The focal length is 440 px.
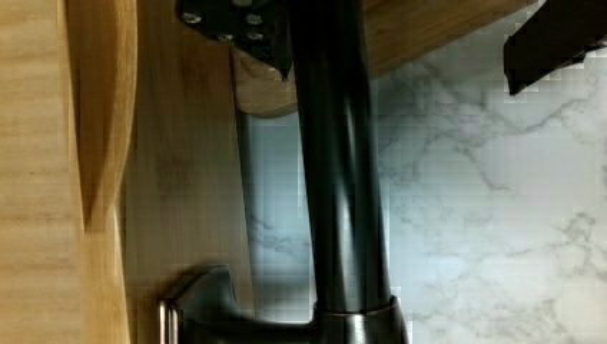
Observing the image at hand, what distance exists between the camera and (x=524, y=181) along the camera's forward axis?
19.7 centimetres

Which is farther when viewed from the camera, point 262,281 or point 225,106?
point 262,281

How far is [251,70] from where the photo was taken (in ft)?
0.663

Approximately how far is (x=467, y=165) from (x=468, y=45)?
2.14 inches

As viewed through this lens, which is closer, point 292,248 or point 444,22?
point 444,22

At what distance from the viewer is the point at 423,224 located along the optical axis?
0.204m

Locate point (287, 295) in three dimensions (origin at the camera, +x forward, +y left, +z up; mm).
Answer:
(216, 11, -63)

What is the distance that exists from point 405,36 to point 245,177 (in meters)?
0.100

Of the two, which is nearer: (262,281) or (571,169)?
(571,169)

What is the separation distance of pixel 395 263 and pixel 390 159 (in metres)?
0.048

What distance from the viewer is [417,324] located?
20.6cm

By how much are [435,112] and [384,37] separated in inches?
1.63

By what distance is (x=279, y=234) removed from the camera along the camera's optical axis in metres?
0.217

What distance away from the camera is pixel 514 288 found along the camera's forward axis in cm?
19.8

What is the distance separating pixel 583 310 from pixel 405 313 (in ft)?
0.251

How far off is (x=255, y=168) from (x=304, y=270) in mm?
55

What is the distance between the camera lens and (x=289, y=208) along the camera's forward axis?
0.216m

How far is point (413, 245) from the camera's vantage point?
205mm

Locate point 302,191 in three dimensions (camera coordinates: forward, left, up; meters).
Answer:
(0.214, 0.004, -0.012)

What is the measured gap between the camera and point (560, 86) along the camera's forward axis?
7.65 inches

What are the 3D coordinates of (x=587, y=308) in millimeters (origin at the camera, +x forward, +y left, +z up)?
(193, -121, -62)
